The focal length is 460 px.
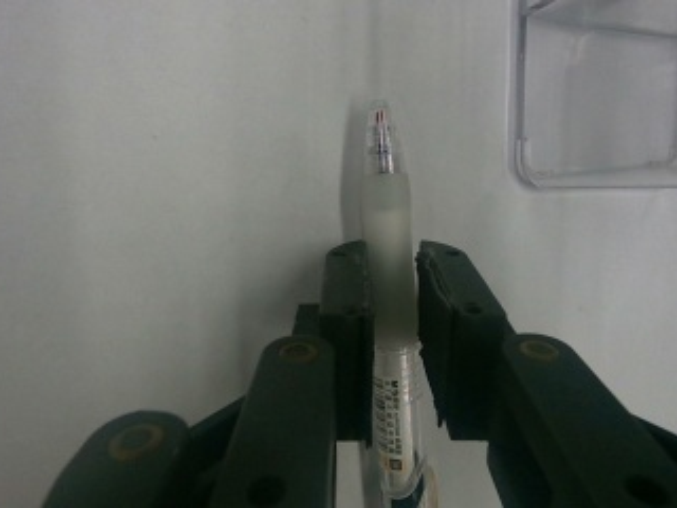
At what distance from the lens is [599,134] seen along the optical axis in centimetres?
12.6

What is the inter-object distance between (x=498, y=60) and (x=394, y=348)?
0.255 ft

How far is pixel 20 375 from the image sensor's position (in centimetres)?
9.3

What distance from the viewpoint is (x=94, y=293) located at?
9.5cm

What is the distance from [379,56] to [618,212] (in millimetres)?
84

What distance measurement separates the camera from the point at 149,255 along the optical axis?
0.318ft

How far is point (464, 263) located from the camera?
8.7 centimetres

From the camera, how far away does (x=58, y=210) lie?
9.1 centimetres

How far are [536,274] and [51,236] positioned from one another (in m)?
0.116

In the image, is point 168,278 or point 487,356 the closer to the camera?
point 487,356

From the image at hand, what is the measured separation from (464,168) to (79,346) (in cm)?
9.6

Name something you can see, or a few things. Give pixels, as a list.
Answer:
- clear pen (388,223)
- clear plastic organizer box (648,96)

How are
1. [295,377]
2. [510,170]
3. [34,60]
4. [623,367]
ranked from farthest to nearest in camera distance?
[623,367] → [510,170] → [34,60] → [295,377]

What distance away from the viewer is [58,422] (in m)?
0.096

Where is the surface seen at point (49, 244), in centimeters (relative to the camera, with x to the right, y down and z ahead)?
(-5.7, -0.2, 9.2)

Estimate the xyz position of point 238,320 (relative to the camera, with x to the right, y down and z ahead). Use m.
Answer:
(-0.022, 0.015, 0.104)

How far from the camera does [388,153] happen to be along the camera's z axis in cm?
9.3

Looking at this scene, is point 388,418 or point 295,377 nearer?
point 295,377
